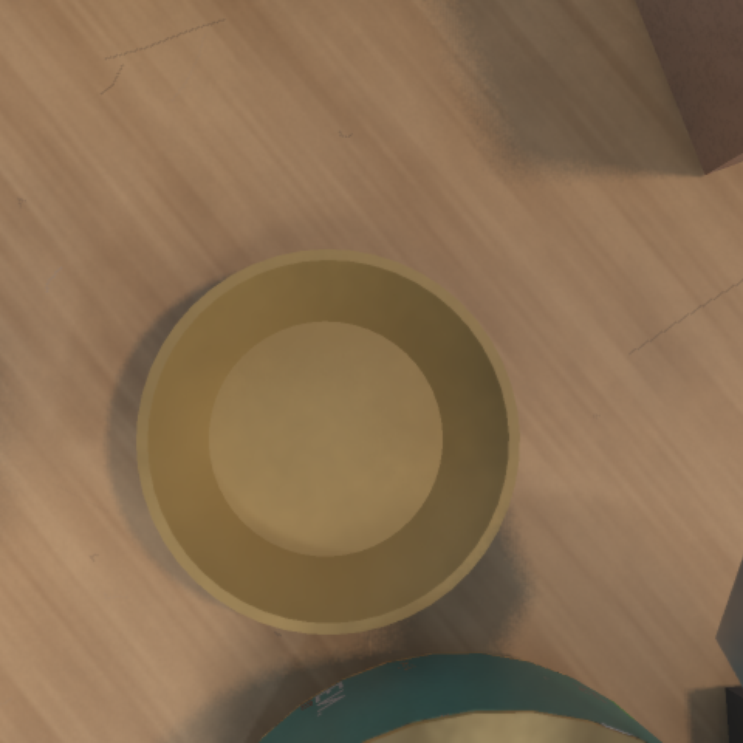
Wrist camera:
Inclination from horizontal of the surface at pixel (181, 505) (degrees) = 55
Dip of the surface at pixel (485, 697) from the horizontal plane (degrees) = 90
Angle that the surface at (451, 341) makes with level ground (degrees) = 55
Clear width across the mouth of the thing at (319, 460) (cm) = 5.2
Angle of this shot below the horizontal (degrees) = 83
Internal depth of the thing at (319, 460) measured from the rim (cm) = 1.1
